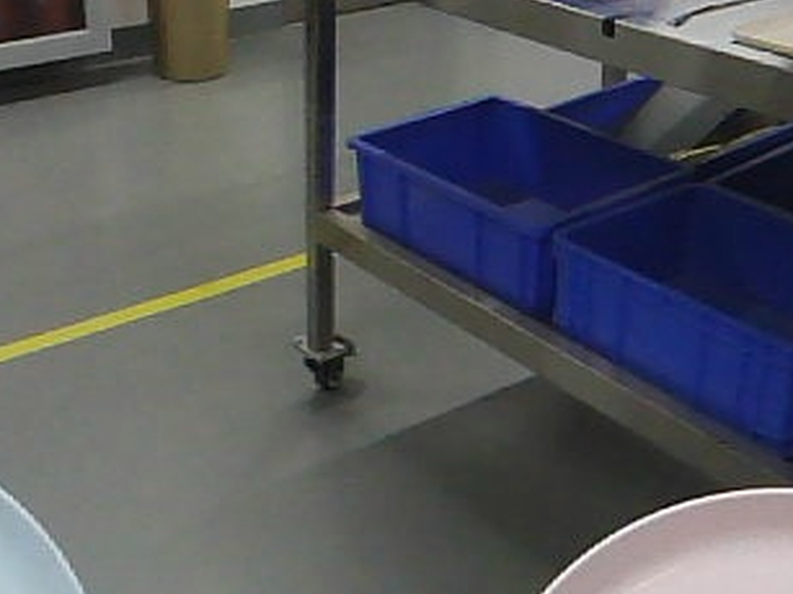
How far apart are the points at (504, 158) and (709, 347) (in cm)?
77.6
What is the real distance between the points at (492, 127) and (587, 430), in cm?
58.1
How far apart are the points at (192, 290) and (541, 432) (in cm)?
85.9
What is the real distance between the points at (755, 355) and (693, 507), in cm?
132.8
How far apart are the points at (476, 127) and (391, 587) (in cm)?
84.0
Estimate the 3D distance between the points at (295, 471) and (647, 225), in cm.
75.7
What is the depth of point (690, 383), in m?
1.707
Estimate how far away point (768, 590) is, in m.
0.366
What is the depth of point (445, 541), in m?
2.066
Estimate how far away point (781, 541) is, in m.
0.369
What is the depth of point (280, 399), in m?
2.442
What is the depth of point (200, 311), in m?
2.751
